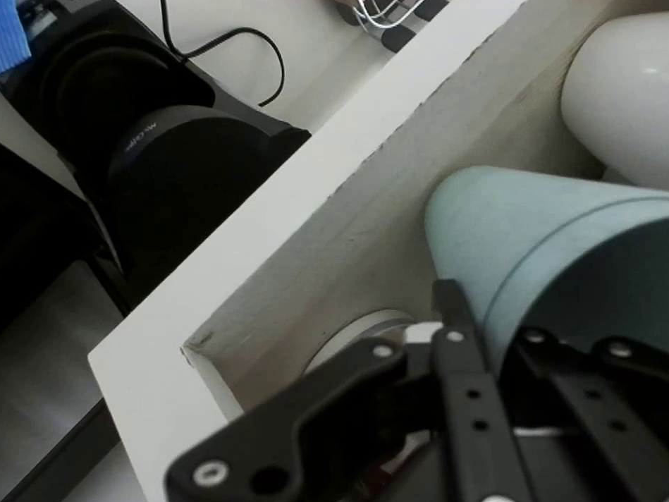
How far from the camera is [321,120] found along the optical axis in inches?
29.42

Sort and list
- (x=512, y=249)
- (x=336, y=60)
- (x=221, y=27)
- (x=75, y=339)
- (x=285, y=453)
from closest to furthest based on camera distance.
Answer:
(x=285, y=453) → (x=512, y=249) → (x=75, y=339) → (x=221, y=27) → (x=336, y=60)

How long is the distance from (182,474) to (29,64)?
584 mm

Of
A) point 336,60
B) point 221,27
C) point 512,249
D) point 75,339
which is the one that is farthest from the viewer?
point 336,60

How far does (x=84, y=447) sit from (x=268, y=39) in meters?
0.54

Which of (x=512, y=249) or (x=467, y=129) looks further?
(x=467, y=129)

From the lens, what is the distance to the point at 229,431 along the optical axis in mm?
95

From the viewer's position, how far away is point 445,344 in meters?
0.12

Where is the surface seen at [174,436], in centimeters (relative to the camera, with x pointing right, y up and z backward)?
(-5.9, -6.9, -19.6)

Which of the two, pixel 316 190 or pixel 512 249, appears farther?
pixel 316 190

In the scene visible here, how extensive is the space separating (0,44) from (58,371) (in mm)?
328

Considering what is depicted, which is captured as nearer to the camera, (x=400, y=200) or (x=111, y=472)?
(x=400, y=200)

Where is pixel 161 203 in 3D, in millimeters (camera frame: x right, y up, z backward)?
(-135, 37, -416)

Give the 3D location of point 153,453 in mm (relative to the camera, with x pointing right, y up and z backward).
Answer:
(-67, -75, -196)

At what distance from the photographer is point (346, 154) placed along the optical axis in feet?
0.76

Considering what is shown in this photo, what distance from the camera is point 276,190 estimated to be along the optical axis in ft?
0.78

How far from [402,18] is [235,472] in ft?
2.32

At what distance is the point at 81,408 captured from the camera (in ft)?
1.71

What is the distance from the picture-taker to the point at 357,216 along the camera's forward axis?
0.24m

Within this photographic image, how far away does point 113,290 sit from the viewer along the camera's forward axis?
0.58m

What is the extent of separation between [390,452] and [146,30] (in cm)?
59.3

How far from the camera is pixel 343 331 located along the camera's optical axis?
0.27m

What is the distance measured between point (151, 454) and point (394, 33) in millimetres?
652
